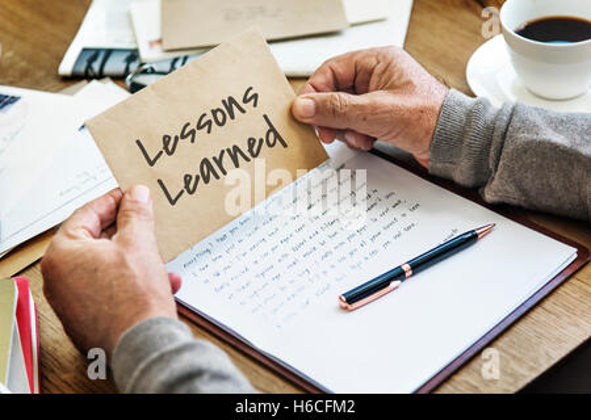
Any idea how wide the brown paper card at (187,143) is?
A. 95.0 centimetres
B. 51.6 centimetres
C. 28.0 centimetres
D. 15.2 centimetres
D.
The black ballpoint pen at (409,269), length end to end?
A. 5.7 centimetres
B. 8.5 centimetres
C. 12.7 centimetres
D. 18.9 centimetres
C.
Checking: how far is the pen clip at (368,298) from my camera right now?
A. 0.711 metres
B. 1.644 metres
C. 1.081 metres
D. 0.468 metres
A.
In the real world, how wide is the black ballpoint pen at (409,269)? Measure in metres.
0.010 metres
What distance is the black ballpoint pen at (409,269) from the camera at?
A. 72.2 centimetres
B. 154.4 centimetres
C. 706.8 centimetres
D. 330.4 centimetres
A.
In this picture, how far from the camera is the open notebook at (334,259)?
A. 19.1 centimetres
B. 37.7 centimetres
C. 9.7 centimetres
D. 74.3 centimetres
D.
